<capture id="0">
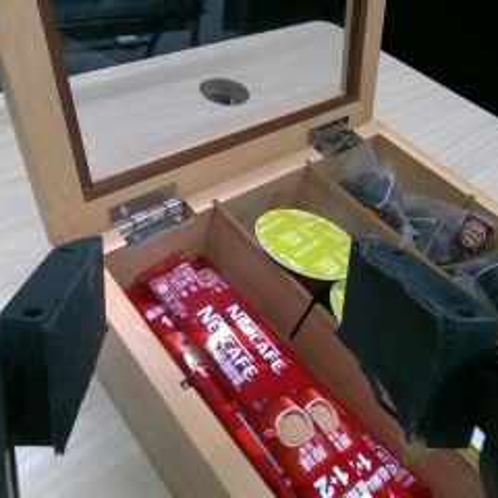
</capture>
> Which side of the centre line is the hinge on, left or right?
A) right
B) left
B)
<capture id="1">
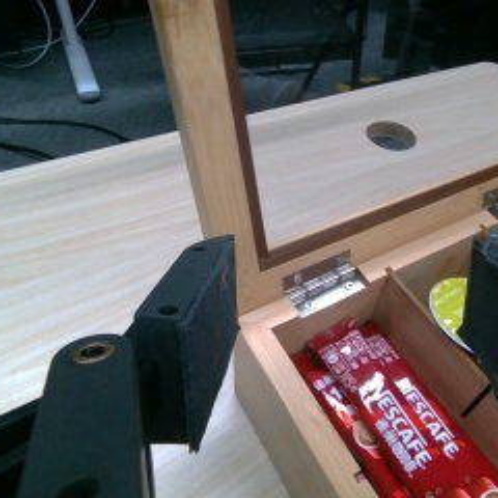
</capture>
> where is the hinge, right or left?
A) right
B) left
A)
